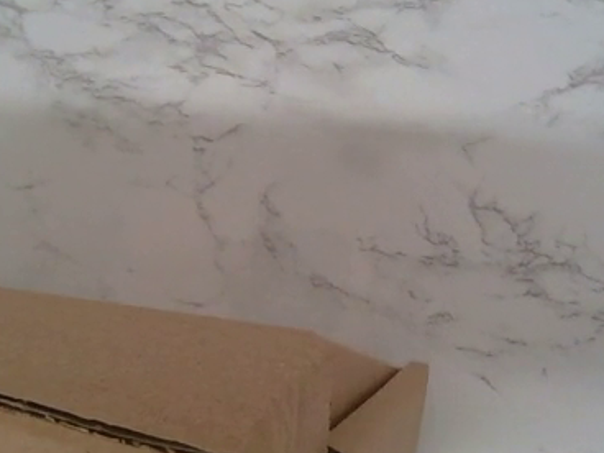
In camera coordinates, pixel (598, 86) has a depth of 321 mm.
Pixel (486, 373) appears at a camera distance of 278 mm.
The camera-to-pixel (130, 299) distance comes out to 324 mm.
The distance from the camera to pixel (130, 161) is 357 mm.
